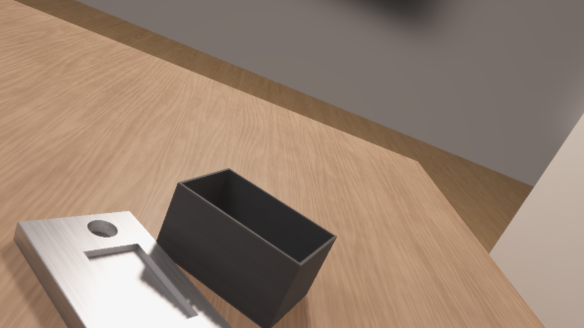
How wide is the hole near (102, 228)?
approx. 18 millimeters
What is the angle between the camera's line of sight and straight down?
approx. 71°
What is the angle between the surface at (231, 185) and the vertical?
approx. 0°
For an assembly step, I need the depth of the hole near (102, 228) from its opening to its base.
approx. 9 millimeters
